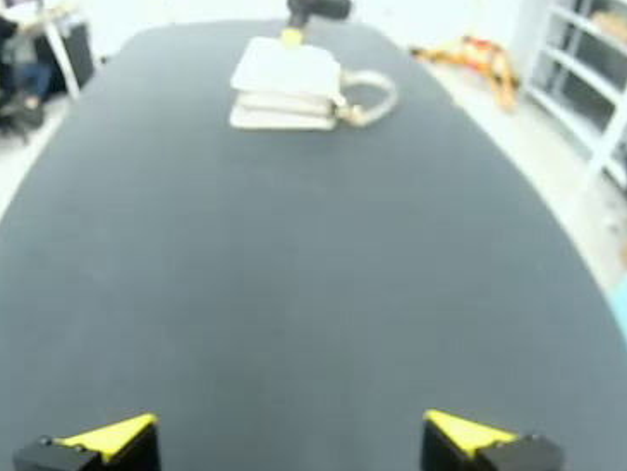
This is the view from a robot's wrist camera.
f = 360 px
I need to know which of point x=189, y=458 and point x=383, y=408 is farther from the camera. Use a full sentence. Of point x=189, y=458 and point x=383, y=408, the more remote from the camera is point x=383, y=408.
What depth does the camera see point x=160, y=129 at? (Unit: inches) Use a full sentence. The picture puts point x=160, y=129 at a depth of 17.4 in.
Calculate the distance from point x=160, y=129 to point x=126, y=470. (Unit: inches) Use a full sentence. In the real scene, point x=160, y=129 and point x=126, y=470 are separated by 17.7 in, point to point.
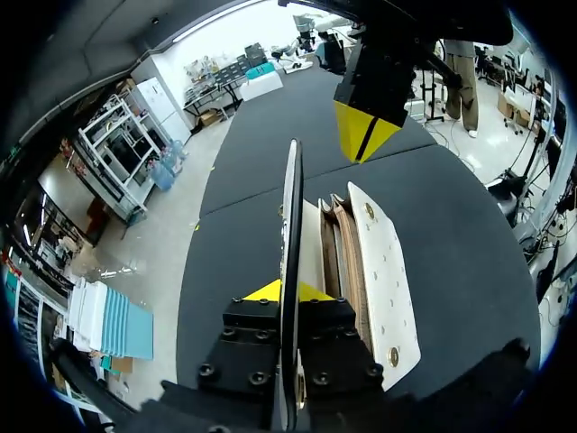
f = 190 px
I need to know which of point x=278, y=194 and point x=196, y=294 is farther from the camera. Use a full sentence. Of point x=278, y=194 and point x=196, y=294, the more remote from the camera is point x=278, y=194.
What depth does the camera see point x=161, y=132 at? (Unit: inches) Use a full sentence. The picture puts point x=161, y=132 at a depth of 128.6 in.
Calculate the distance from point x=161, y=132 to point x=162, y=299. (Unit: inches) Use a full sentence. In the real scene, point x=161, y=132 and point x=162, y=299 are separated by 142.9 in, point to point.
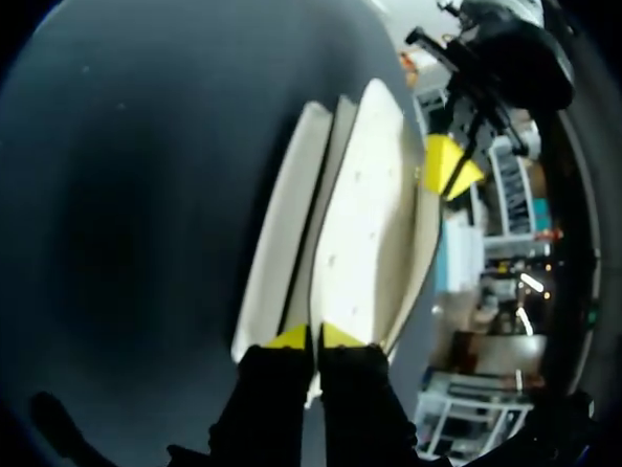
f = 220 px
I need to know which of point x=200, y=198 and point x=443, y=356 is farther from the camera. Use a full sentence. Of point x=200, y=198 and point x=443, y=356, the more remote from the camera is point x=443, y=356.
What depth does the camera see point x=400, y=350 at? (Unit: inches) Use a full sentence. The picture puts point x=400, y=350 at a depth of 11.3 in.
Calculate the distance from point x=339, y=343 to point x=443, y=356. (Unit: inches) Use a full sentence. In the real scene, point x=339, y=343 and point x=443, y=356 are separated by 177.5 in, point to point.
